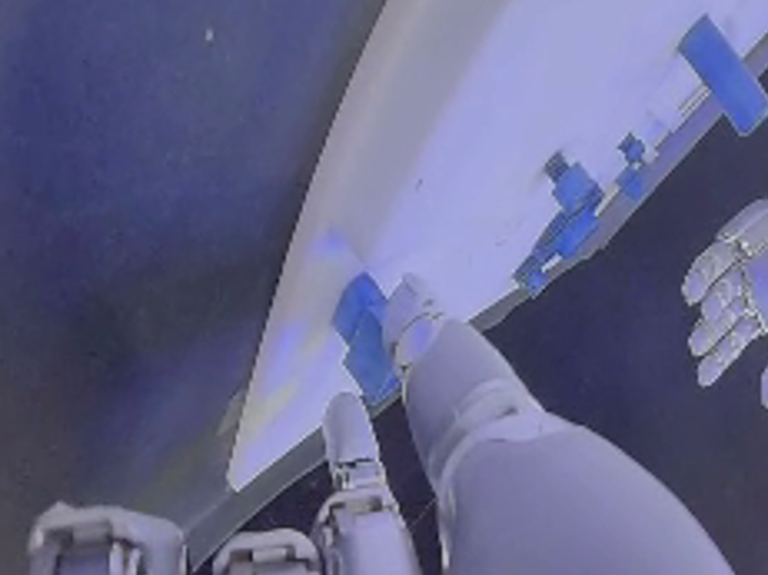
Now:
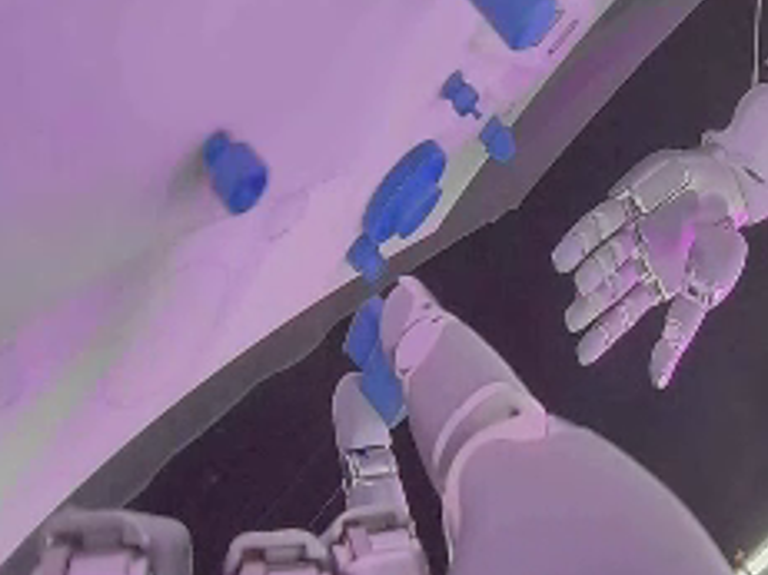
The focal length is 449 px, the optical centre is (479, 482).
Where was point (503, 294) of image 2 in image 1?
[585, 331]
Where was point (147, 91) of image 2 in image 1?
[566, 109]
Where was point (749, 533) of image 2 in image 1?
out of view
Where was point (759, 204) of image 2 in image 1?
out of view
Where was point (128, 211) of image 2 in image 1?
[501, 188]
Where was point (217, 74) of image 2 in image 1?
[585, 111]
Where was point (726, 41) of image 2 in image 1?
out of view
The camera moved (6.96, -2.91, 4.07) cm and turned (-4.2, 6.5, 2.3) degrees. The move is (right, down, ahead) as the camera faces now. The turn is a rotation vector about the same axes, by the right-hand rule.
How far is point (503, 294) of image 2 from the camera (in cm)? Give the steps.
In image 1: (585, 331)
Lens distortion: too large to triangulate
Depth by eye: about 102.7 cm
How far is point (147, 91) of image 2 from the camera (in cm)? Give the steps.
In image 1: (566, 109)
Lens distortion: too large to triangulate
Depth by eye: about 5.7 cm
